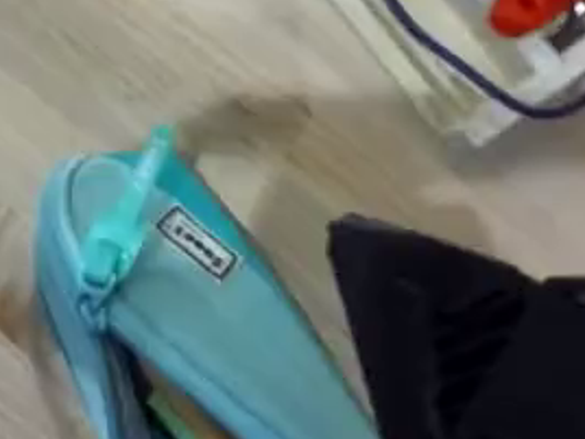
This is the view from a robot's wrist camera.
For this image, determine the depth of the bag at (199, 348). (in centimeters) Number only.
25.5

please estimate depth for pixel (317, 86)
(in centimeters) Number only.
34.7

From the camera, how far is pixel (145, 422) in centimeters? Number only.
26.7

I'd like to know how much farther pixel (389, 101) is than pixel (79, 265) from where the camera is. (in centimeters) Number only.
9.8

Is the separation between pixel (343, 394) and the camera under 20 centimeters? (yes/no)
No

